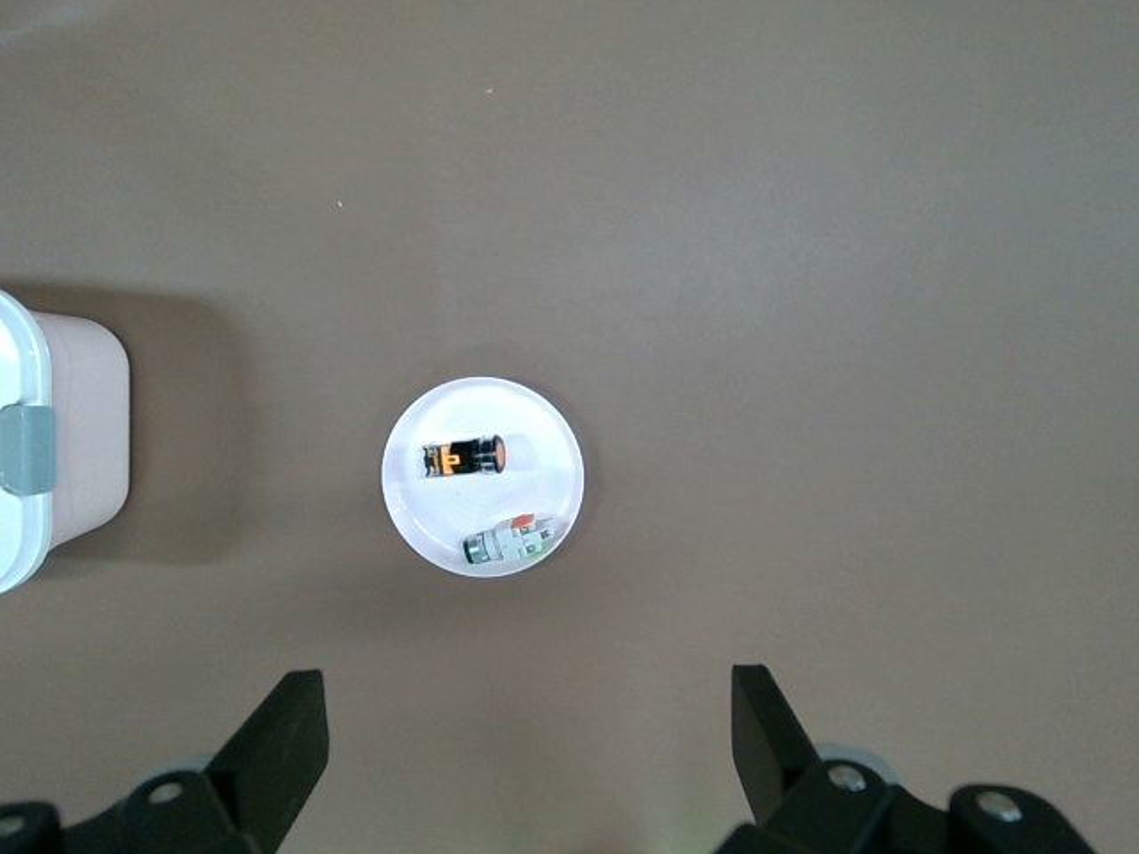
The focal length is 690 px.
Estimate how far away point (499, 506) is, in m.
0.642
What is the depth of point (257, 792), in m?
0.118
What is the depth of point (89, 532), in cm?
66.0
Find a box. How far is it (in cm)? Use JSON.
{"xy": [36, 445], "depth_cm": 49.4}
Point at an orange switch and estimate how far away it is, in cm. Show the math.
Location: (465, 458)
Opposite edges: (425, 460), (506, 453)
Size in the image = sqrt((506 - 425)^2 + (460 - 453)^2) = 81 px
Actual size: about 7.2 cm
Distance = focal length * actual size / size in the image = 690 * 7.2 / 81 = 61.3 cm
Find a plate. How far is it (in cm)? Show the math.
Location: (543, 445)
Opposite edges: (381, 477), (584, 477)
Size in the image = 584 - 381 = 203 px
Actual size: about 18.6 cm
Distance = focal length * actual size / size in the image = 690 * 18.6 / 203 = 63.2 cm
